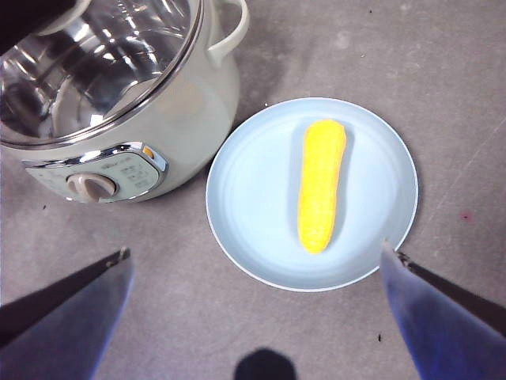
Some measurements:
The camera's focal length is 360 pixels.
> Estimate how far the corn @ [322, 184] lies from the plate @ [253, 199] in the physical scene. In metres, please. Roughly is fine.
0.08
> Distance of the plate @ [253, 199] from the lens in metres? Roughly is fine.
0.37
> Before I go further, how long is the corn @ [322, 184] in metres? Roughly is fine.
0.13
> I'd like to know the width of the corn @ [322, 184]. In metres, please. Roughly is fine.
0.03
